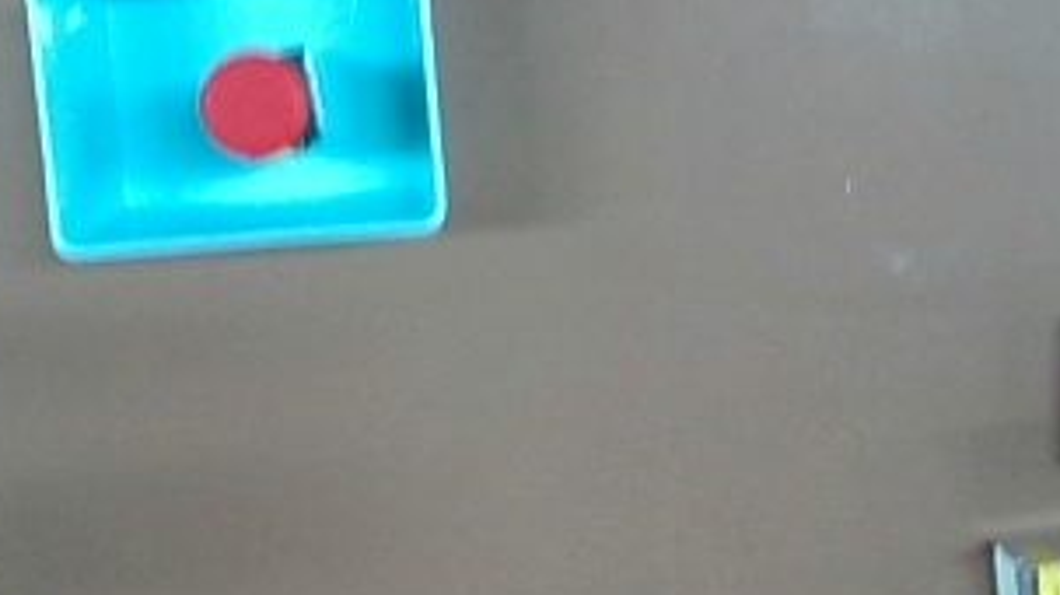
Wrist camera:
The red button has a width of 4.0 centimetres.
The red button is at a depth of 48.2 centimetres.
